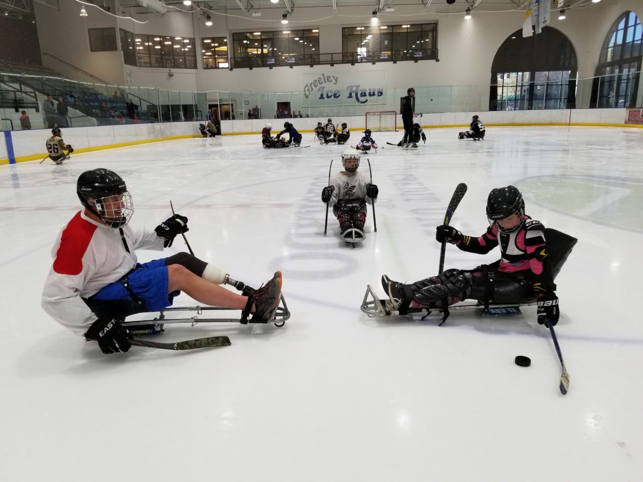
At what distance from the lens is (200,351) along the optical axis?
88.7 inches

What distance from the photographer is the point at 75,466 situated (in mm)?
1516

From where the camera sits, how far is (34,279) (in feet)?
11.1

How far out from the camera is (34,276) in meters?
3.42

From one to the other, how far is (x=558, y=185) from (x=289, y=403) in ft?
20.3

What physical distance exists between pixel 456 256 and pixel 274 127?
837 inches

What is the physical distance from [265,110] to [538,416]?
2439 cm

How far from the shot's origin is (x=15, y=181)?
28.6ft

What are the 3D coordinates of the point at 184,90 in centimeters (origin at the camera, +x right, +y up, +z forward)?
(-851, 936, 2806)

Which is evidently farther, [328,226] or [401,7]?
[401,7]

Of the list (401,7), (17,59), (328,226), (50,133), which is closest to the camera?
(328,226)

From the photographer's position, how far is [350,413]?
5.71 feet

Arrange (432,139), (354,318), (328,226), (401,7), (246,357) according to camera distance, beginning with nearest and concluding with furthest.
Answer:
(246,357)
(354,318)
(328,226)
(432,139)
(401,7)

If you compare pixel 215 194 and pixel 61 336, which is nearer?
pixel 61 336

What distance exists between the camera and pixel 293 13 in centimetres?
2775

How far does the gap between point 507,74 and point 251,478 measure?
31.1 meters

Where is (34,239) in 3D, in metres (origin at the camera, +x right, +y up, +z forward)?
(-2.84, 0.01, 4.48)

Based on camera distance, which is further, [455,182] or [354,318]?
[455,182]

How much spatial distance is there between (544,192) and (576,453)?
207 inches

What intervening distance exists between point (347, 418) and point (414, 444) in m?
0.27

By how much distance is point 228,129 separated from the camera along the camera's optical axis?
79.2 ft

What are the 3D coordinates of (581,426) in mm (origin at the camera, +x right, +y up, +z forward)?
(936, -668, 1624)

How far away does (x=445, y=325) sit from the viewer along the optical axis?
2.46 metres
